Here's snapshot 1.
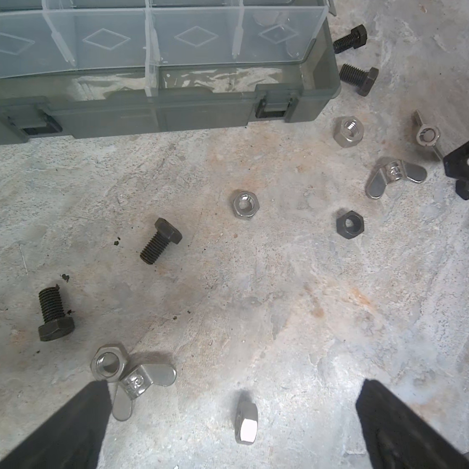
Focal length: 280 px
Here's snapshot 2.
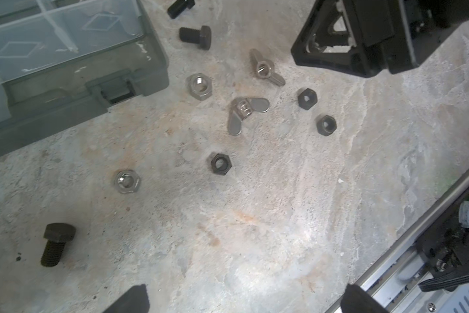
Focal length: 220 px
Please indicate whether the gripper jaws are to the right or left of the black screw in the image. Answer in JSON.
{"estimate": "right"}
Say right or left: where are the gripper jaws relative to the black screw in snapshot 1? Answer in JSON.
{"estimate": "right"}
